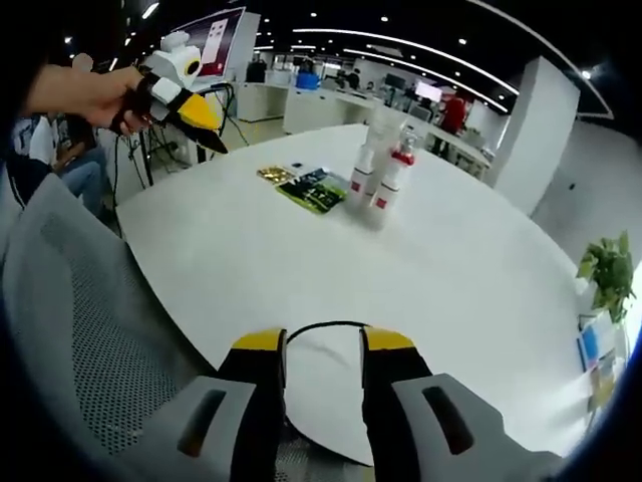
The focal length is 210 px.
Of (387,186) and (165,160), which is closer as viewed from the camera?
(387,186)

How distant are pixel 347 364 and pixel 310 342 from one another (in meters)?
0.043

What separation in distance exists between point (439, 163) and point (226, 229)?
3.038 ft

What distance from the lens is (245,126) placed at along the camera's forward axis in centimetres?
293.9

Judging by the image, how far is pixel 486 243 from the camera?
406mm

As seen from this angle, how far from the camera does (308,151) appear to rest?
559 mm

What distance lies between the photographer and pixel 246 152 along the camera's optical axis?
497mm

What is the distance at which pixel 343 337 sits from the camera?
0.205 metres

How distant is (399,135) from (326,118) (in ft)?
8.443

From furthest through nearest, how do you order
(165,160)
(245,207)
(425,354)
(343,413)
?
(165,160) → (245,207) → (425,354) → (343,413)

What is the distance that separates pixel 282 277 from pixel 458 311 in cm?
25.3

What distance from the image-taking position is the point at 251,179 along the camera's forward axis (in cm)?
39.7

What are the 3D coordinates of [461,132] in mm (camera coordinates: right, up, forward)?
(2689, 2042, 3094)

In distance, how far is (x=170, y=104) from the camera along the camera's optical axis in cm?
13.9

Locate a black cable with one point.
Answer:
(333, 323)

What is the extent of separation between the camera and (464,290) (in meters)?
0.282

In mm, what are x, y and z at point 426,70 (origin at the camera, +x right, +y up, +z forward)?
(2739, 4400, 3801)

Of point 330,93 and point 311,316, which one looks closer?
point 311,316
